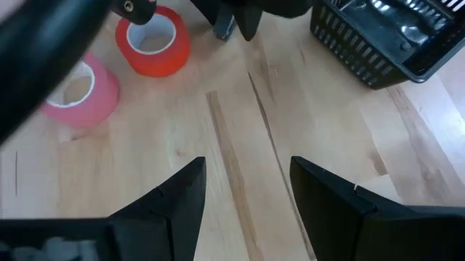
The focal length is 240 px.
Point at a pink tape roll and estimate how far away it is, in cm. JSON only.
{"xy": [81, 113], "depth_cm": 18.7}
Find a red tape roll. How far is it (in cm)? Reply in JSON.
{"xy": [158, 62], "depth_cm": 19.9}
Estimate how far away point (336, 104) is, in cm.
21.5
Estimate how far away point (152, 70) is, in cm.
20.7
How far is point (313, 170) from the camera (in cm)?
9.3
